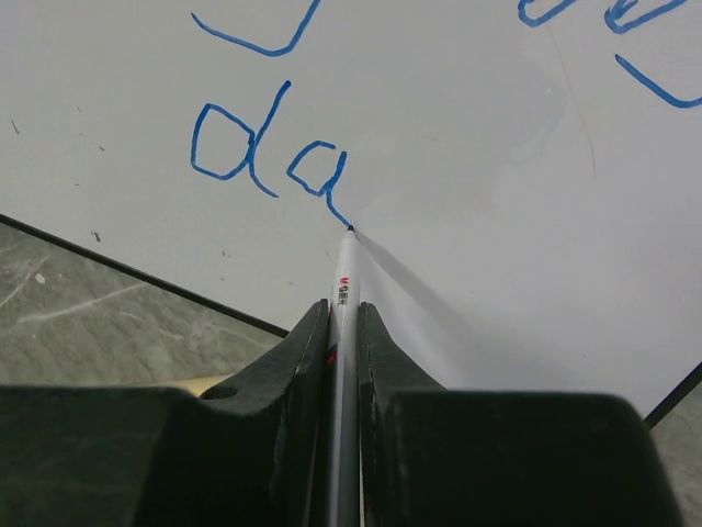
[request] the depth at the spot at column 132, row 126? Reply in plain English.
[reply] Estimated at 0.193 m.
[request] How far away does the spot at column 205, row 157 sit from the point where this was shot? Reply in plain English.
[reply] Close to 0.191 m.
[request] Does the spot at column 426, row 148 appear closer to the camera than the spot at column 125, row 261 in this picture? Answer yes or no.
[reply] yes
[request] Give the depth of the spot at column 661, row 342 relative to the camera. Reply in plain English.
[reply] The depth is 0.180 m.
